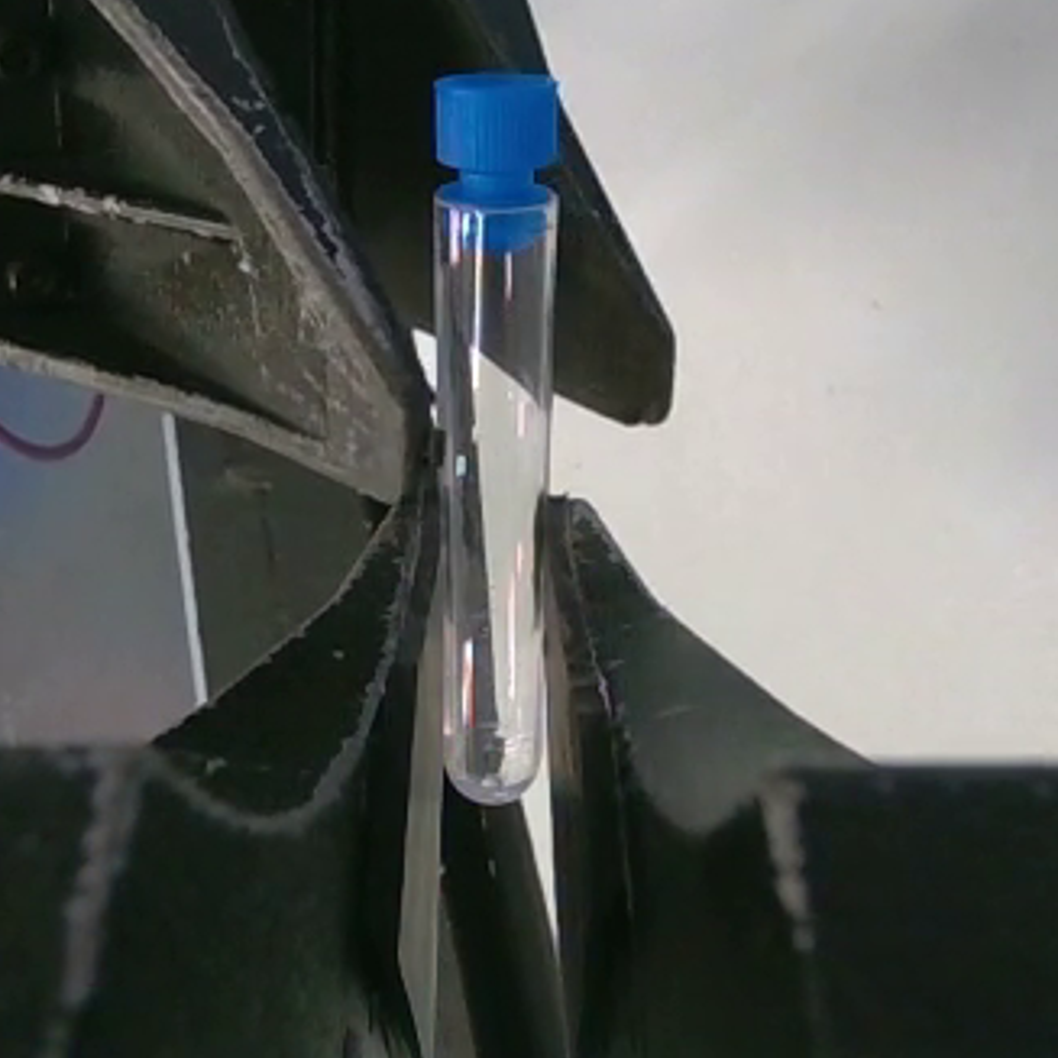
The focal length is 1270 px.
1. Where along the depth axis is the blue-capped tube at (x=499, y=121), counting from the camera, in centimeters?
13
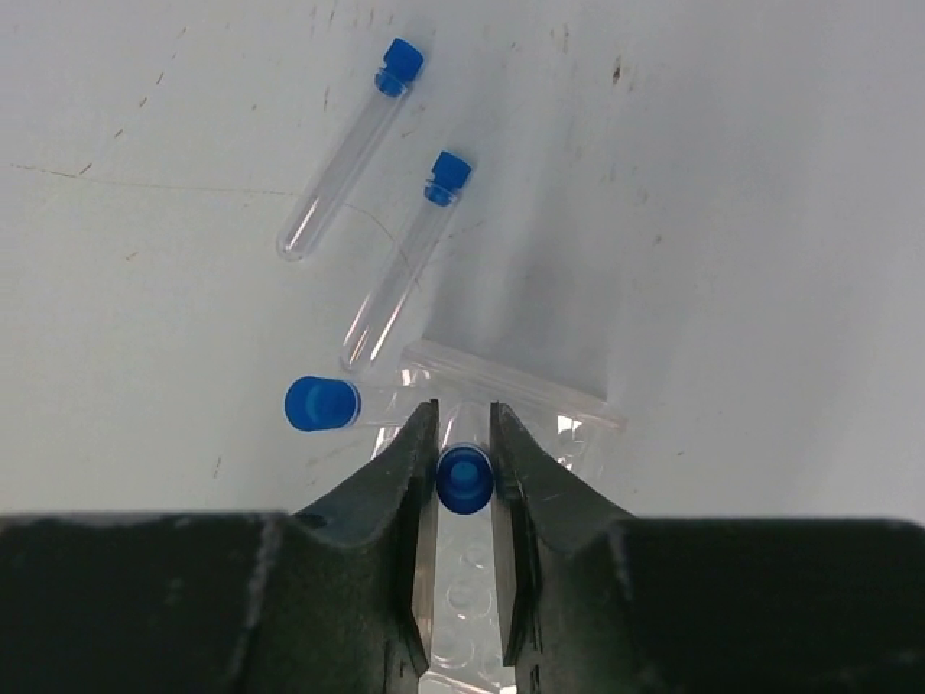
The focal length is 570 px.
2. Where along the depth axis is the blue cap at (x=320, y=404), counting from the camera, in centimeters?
13
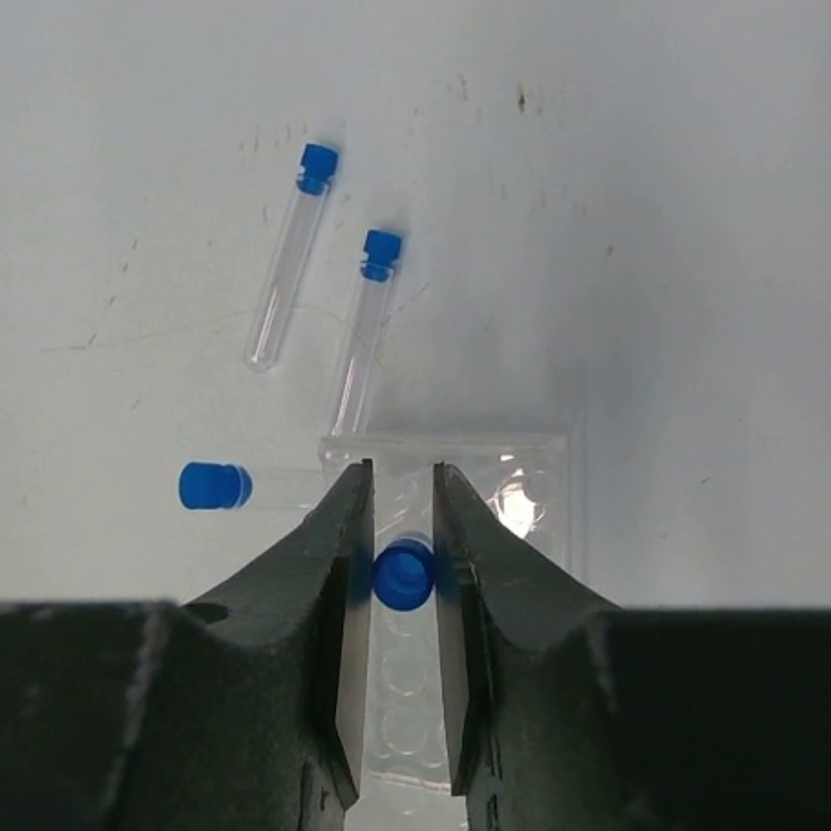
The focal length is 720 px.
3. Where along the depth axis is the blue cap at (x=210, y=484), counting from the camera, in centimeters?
18
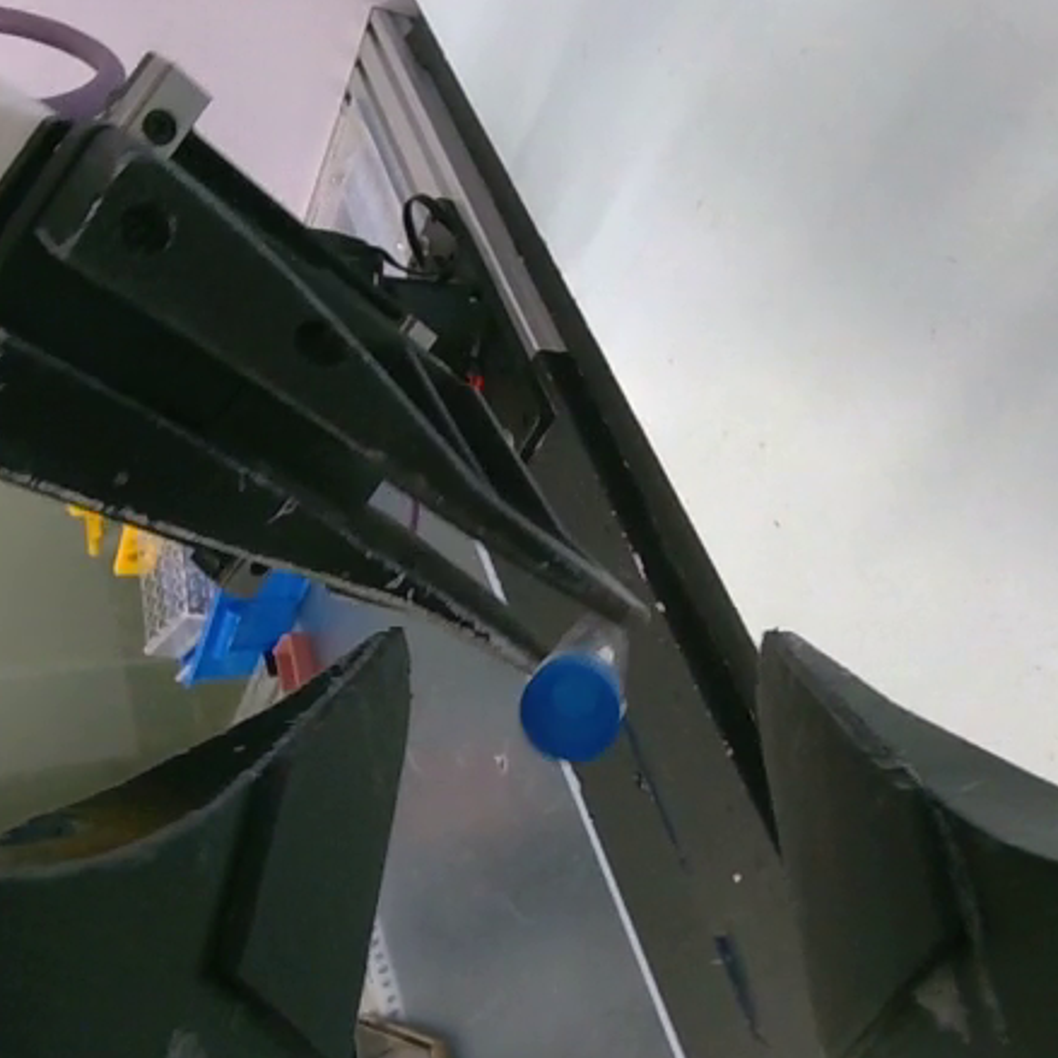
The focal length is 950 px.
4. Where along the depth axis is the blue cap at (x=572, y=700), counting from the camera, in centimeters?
12
